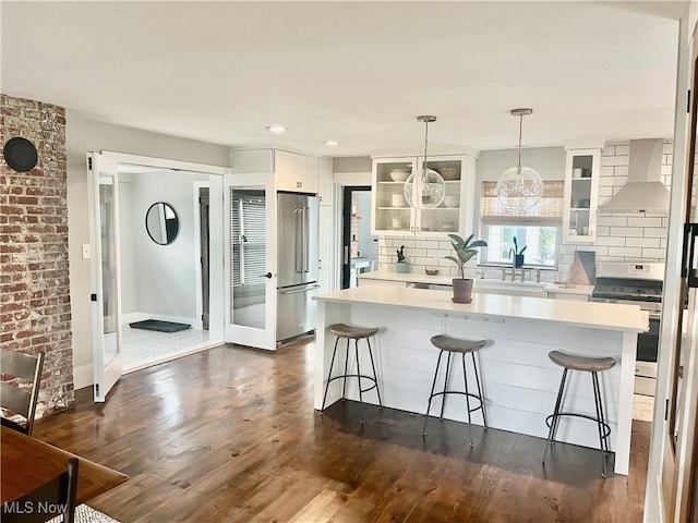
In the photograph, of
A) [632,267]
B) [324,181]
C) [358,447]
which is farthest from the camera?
[324,181]

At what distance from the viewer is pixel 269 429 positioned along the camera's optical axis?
3633 mm

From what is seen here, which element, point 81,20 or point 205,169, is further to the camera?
point 205,169

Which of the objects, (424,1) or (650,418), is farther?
(650,418)

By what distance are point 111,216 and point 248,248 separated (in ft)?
5.93

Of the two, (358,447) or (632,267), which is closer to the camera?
(358,447)

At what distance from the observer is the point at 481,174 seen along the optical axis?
19.2 feet

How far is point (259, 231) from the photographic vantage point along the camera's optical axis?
579cm

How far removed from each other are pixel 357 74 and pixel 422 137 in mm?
2323

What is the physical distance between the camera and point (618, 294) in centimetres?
486

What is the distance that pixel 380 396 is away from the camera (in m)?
4.18

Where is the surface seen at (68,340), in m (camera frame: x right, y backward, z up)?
(-2.34, -4.00, -0.66)

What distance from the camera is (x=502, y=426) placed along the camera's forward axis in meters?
3.72

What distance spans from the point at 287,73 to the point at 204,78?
54 cm

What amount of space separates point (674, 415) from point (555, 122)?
2.92 meters

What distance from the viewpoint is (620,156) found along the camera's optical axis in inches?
199

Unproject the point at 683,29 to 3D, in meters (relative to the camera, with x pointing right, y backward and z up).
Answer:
(1.40, -2.01, 0.97)

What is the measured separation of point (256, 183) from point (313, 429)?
121 inches

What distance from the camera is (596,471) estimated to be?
3107mm

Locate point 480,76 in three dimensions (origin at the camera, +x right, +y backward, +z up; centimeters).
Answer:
(76, -278, 107)

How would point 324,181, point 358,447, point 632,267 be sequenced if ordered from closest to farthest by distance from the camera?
point 358,447 → point 632,267 → point 324,181

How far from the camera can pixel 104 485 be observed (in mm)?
1514

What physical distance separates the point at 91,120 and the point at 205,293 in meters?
3.12
